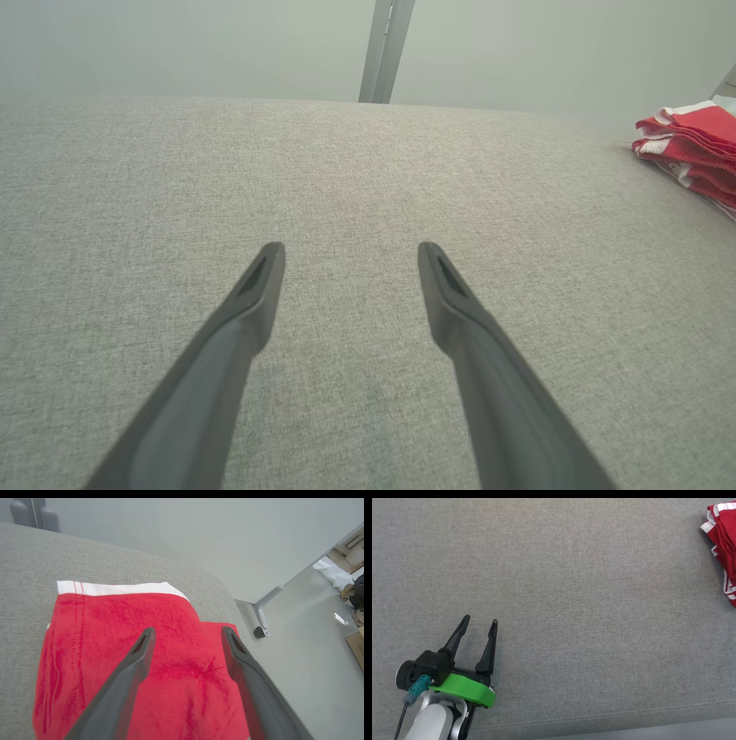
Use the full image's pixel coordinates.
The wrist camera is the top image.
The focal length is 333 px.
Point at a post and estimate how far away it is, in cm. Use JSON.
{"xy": [385, 48], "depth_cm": 64.4}
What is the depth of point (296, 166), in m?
0.251
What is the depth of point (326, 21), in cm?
58.1
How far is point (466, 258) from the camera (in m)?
0.205
